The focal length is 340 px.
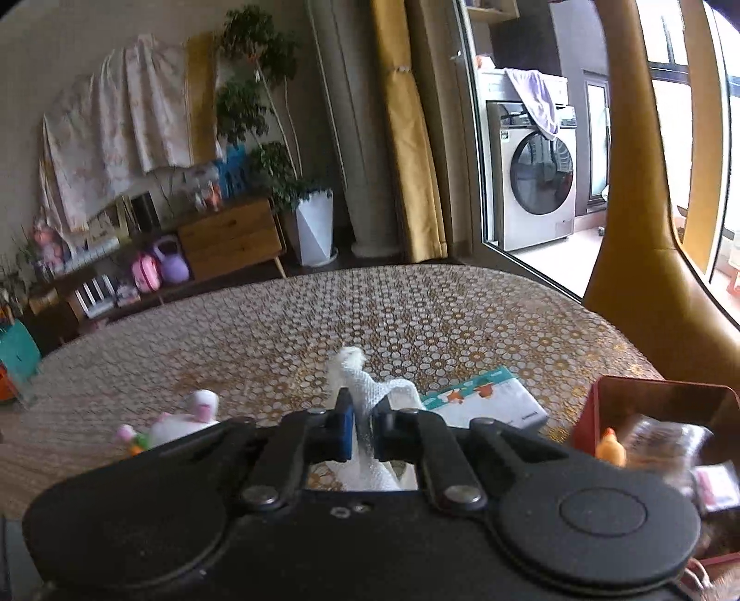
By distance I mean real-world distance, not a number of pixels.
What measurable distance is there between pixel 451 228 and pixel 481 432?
1634 millimetres

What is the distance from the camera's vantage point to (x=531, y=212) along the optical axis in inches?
64.76

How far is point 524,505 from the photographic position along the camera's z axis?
0.164 feet

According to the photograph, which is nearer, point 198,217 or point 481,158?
point 481,158

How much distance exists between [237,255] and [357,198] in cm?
68.6

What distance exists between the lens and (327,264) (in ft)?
6.156

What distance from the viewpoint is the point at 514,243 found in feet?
5.575

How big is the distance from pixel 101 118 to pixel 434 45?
172.3cm

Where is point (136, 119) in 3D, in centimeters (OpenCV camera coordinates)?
(-120.5, -104.3, 130.4)

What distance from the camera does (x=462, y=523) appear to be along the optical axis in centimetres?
4.9

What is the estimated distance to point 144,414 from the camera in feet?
1.331

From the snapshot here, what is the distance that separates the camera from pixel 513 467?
0.063 metres

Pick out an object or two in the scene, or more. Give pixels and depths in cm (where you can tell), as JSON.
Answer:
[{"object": "bunny", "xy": [184, 421], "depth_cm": 27.2}, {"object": "tissue pack", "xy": [486, 402], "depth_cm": 31.4}, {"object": "white knitted cloth", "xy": [370, 388], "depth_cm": 12.1}, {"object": "washing machine", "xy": [536, 175], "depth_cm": 154.6}, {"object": "red box", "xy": [656, 407]}]

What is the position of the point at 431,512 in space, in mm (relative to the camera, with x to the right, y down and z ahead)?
(12, 34, 52)

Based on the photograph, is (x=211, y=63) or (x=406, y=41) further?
(x=211, y=63)

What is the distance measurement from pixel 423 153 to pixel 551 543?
5.264ft

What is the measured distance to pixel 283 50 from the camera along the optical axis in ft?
4.240

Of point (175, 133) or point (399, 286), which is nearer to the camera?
point (399, 286)
